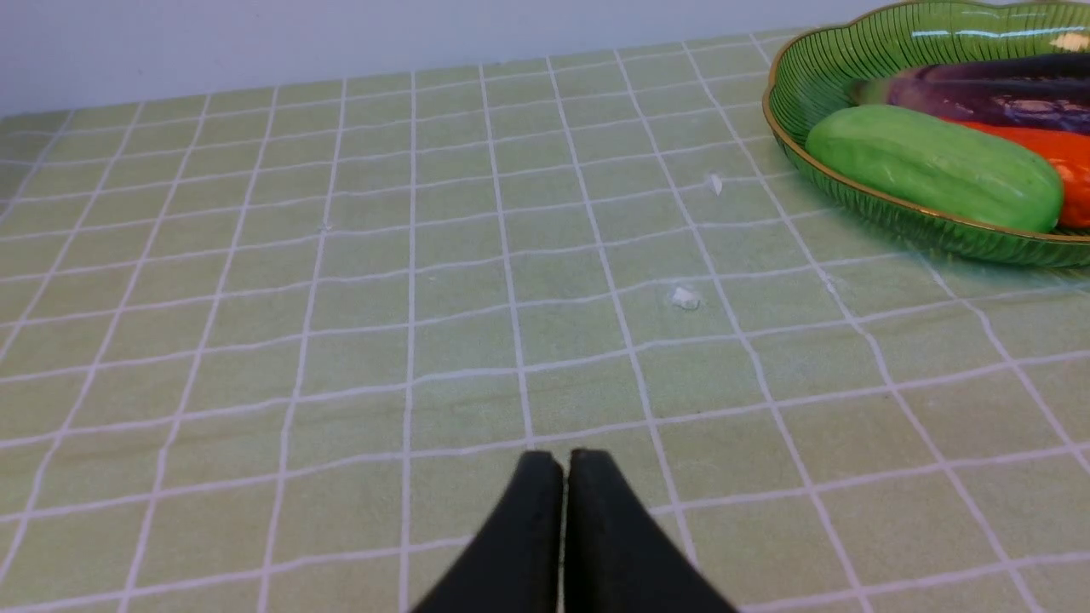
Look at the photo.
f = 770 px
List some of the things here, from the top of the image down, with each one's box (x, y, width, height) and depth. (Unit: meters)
- green basket: [763, 1, 327, 266]; 0.449 m
- purple eggplant: [894, 53, 196, 30]; 0.403 m
- purple eggplant: [849, 78, 241, 57]; 0.380 m
- green cucumber: [806, 105, 258, 127]; 0.353 m

